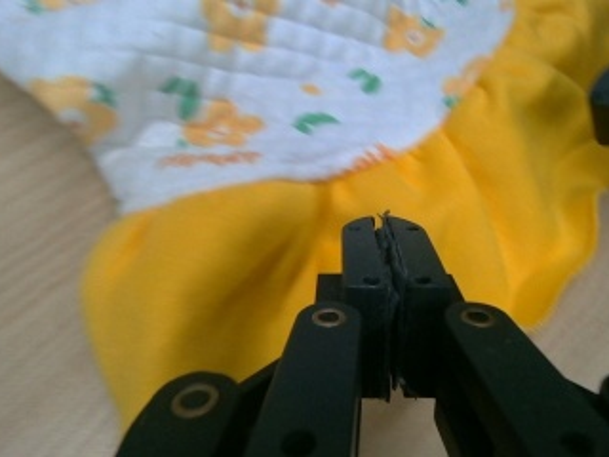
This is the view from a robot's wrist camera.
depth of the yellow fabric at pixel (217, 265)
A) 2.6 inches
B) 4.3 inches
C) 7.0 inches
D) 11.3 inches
B)
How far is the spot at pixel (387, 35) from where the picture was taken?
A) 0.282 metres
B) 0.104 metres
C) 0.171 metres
C)
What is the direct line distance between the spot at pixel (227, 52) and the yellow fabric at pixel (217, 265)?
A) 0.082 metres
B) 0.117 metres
A)
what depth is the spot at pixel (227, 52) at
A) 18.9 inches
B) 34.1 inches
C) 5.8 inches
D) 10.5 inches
C)
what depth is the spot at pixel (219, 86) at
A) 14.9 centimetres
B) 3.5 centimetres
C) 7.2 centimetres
A)
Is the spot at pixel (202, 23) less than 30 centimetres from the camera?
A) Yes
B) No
A)
